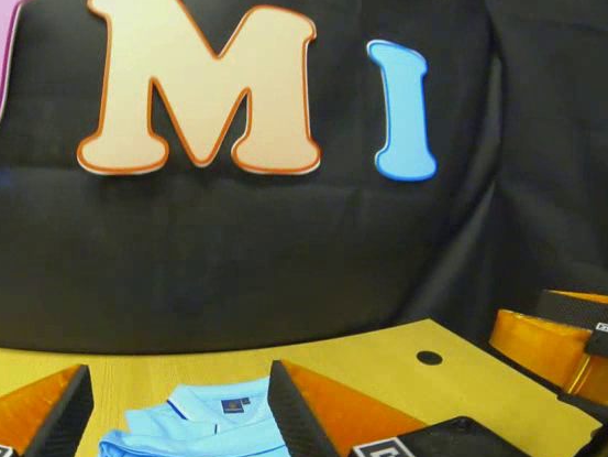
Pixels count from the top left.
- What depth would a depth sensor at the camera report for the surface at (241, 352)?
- About 52.3 centimeters.
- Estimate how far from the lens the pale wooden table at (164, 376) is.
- About 42.1 centimeters.
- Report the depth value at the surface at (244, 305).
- About 51.2 centimeters.
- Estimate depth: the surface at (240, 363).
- About 49.3 centimeters.
